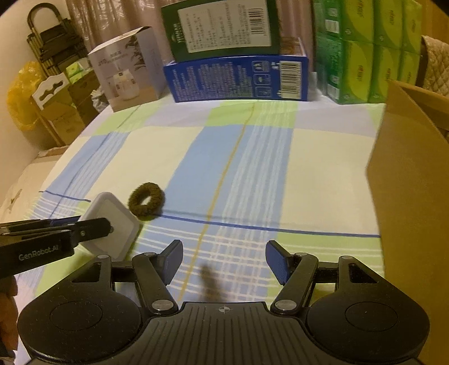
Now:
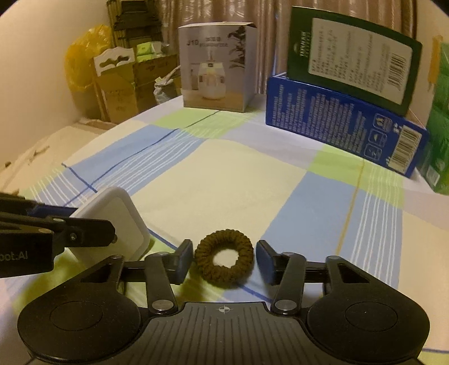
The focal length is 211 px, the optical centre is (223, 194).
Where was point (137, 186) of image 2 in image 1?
[92, 182]
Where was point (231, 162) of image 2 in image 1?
[148, 142]
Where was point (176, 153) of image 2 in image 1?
[112, 150]
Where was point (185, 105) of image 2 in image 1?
[114, 110]
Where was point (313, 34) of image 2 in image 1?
[182, 22]
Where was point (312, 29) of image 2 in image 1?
[180, 19]
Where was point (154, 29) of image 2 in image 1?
[77, 46]
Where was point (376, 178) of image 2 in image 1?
[267, 111]
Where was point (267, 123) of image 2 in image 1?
[175, 101]
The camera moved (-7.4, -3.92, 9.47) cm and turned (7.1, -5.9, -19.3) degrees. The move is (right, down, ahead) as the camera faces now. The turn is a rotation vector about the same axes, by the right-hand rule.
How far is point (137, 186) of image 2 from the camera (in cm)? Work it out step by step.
Match in image 1: (92, 182)
Lens distortion: too large to triangulate
Depth by eye ≈ 23.5 cm
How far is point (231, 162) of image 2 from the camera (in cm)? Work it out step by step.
Match in image 1: (148, 142)
Lens distortion: too large to triangulate
Depth by eye ≈ 26.6 cm
